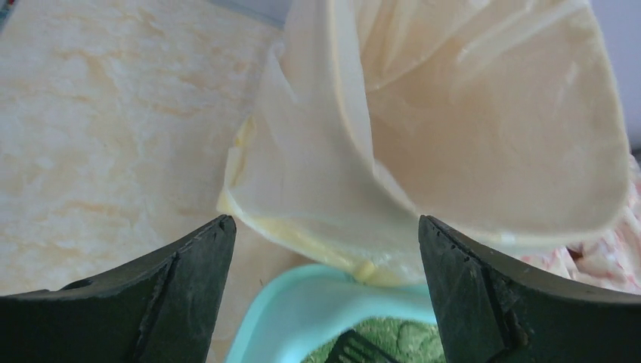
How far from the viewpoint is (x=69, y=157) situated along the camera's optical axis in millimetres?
362

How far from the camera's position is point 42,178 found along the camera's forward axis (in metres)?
0.35

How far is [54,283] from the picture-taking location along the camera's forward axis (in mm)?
332

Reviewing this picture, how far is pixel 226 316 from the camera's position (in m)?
0.39

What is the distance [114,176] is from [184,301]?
1.135 ft

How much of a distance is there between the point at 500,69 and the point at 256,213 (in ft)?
0.89

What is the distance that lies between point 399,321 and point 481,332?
40.2 centimetres

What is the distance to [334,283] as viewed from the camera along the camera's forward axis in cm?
30.4

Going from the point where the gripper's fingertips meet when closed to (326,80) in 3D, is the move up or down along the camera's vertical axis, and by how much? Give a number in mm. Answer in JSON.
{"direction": "up", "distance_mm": 69}

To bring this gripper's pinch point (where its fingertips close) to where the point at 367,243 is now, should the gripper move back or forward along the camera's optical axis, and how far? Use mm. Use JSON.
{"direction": "forward", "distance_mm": 102}

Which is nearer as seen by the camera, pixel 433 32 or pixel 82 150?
pixel 433 32

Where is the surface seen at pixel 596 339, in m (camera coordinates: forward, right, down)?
(0.053, 0.045, 0.026)

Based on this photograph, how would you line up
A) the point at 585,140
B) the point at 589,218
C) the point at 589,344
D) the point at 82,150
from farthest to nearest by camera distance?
the point at 82,150, the point at 585,140, the point at 589,218, the point at 589,344

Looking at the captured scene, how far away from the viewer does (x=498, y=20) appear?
1.001 ft

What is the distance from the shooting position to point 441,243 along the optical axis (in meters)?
0.12

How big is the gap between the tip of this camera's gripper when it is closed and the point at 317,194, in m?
0.06

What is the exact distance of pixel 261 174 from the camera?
26.0 cm

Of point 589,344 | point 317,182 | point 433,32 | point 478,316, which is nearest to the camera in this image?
point 589,344

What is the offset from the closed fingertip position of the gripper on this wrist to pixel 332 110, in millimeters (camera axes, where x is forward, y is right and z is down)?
(10, 3, -54)

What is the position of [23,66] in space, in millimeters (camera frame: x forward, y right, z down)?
(370, -345, -131)

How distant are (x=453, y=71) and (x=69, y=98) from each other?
1.443 ft

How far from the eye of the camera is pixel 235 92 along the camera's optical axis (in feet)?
1.50

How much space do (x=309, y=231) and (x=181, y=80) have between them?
297mm

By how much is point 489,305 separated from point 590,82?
272mm

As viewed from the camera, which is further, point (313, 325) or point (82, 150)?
point (82, 150)

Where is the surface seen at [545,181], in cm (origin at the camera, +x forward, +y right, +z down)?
(26.9, 18.3, 0.0)

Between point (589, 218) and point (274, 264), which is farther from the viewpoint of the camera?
point (274, 264)
